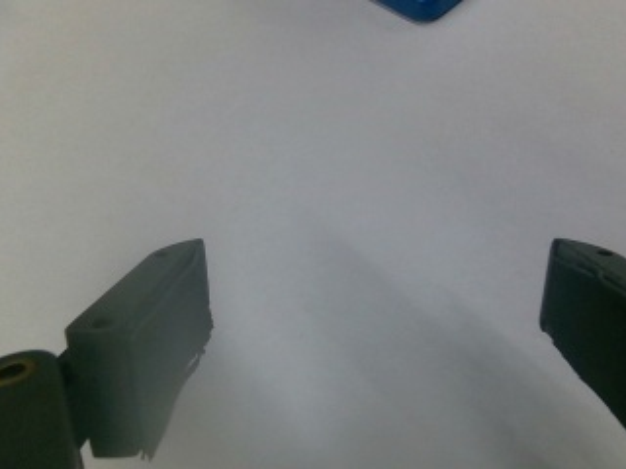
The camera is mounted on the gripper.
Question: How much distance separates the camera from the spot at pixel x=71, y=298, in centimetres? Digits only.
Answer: 15.9

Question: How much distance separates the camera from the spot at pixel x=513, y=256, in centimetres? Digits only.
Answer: 13.7

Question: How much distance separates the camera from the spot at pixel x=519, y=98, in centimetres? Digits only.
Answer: 16.4

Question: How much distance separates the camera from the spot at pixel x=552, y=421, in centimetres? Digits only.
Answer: 11.5

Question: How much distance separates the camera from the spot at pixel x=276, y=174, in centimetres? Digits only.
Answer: 16.8

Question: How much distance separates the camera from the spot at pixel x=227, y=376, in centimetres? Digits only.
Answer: 13.7

